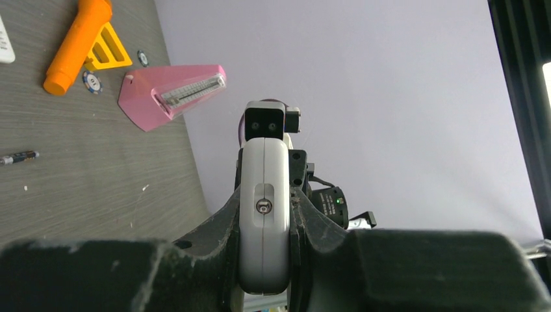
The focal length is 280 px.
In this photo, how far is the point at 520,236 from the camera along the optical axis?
80.6cm

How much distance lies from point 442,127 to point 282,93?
0.478m

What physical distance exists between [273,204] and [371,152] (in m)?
0.786

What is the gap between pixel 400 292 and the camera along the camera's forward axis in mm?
32

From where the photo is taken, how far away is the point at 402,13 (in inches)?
31.73

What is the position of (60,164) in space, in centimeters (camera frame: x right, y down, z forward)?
(-28.9, 1.1, 37.2)

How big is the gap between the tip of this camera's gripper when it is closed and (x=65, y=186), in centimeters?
35.8

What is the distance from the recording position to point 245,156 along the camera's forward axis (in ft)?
0.349

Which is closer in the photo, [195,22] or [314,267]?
[314,267]

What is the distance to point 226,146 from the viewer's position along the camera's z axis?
86.0 centimetres

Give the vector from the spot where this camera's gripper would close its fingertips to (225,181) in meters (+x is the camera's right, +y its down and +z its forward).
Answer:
(-0.152, 0.057, 0.716)

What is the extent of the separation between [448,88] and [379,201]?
1.254ft

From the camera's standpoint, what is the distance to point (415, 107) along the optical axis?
0.814 metres

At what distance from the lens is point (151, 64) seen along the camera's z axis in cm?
70.8

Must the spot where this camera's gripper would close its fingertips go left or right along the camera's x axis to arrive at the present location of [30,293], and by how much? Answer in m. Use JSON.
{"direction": "left", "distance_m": 0.023}

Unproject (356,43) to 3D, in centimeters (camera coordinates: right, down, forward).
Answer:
(23.7, -33.3, 82.0)

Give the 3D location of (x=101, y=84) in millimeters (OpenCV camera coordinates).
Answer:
(-309, -129, 495)

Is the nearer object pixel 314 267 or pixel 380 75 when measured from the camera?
pixel 314 267

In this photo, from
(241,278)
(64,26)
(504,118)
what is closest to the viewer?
(241,278)

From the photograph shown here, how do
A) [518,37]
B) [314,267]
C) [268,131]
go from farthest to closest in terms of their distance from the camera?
[518,37] → [268,131] → [314,267]

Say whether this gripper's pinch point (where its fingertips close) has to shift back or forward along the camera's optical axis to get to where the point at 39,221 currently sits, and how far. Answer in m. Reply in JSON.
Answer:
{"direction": "forward", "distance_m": 0.177}

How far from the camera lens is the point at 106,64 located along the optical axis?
496 mm

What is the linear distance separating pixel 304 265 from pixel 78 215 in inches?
16.27

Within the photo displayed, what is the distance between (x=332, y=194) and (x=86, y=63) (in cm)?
45.0

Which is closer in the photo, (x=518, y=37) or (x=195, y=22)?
(x=195, y=22)

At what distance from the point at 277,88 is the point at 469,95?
1.822 ft

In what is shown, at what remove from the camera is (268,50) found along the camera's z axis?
841 millimetres
